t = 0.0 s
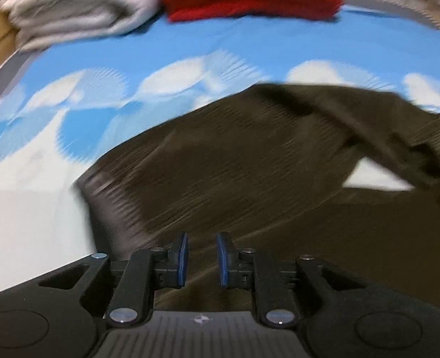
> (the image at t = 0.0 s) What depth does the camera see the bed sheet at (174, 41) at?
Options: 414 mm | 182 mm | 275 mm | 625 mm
625 mm
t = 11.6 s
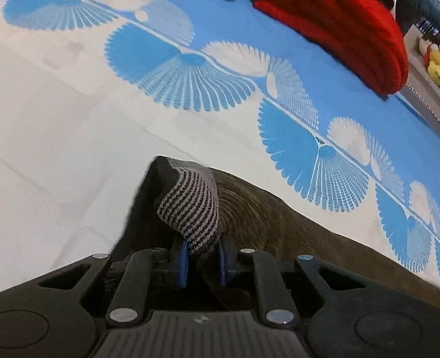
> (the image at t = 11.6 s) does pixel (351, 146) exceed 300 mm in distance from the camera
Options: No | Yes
Yes
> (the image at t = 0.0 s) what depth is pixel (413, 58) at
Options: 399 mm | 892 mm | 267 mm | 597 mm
597 mm
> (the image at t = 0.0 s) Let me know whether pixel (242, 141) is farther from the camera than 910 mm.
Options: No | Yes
No
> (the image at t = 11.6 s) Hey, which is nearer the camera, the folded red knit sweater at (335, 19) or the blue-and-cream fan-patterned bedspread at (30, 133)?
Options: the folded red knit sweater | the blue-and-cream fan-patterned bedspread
the blue-and-cream fan-patterned bedspread
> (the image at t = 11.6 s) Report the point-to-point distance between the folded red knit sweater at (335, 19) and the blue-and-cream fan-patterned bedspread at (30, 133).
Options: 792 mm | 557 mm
792 mm
